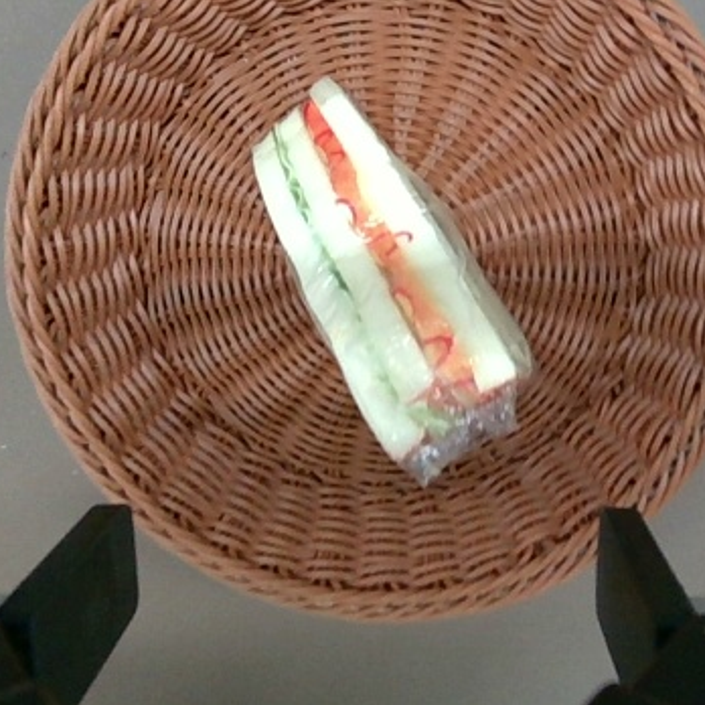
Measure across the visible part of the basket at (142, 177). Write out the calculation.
True size ≈ 29.0 cm
Opposite edges: (86, 467), (686, 17)
Apparent size = √((686 - 86)² + (467 - 17)²) = 750 px
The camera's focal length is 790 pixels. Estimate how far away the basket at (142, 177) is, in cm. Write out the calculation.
Depth = focal length × true size / apparent size = 790 × 29.0 / 750 = 30.5 cm
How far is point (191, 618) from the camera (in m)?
0.39
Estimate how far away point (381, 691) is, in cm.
39.4
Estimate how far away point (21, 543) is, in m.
0.38
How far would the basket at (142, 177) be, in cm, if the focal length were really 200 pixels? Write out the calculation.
Depth = focal length × true size / apparent size = 200 × 29.0 / 750 = 7.7 cm
